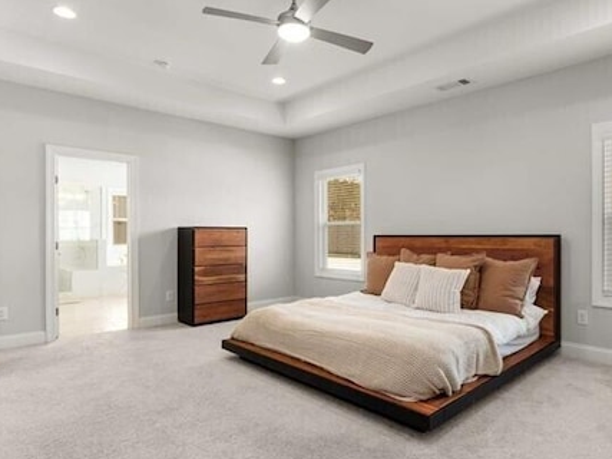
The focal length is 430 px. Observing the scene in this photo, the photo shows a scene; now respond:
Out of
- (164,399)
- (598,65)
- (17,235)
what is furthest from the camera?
(17,235)

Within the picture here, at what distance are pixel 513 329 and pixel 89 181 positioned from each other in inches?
305

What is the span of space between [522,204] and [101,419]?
153 inches

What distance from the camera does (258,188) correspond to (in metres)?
6.36

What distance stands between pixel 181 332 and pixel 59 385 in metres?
1.71

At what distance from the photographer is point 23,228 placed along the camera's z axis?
4526mm

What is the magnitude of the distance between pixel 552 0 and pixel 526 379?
113 inches

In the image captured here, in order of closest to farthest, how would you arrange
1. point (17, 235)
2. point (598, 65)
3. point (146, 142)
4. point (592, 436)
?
point (592, 436), point (598, 65), point (17, 235), point (146, 142)

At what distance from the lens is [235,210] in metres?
6.12

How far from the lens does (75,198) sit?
8.41 m

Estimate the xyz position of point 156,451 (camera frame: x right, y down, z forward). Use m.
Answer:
(-0.77, 1.16, 2.30)

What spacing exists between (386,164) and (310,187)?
1.47 meters

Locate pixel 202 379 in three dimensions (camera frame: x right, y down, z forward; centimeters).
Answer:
(-79, 116, 338)

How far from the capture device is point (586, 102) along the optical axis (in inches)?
142

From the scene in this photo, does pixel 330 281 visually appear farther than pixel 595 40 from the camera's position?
Yes

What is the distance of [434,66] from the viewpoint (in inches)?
158

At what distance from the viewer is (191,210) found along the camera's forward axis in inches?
224

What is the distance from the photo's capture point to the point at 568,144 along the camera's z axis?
3.74m

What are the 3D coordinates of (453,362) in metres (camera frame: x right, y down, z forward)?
(0.90, 0.81, 2.55)

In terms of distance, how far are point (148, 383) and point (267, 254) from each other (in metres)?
3.30

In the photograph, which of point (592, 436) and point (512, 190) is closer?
point (592, 436)

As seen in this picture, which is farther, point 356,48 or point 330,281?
point 330,281

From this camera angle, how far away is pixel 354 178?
5887mm
